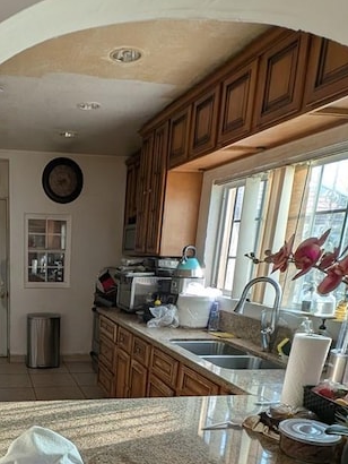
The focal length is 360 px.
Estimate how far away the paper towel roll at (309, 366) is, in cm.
134.2
